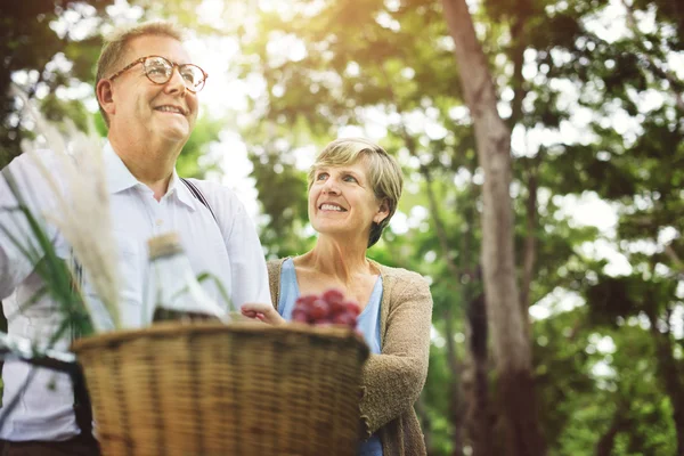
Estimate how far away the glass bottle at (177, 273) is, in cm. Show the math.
Edges: (173, 232), (173, 320)
Actual size ≈ 16.5 cm
Size in pixels = 320 − 232 = 88 px
Focal length ≈ 770 px
Depth = focal length × actual size ÷ size in pixels = 770 × 16.5 ÷ 88 = 144.4 cm
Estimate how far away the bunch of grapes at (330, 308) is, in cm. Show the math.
Edges: (294, 305), (361, 311)
Actual size ≈ 12.4 cm
Size in pixels = √((361 − 294)² + (311 − 305)²) = 67 px
Depth = focal length × actual size ÷ size in pixels = 770 × 12.4 ÷ 67 = 142.5 cm
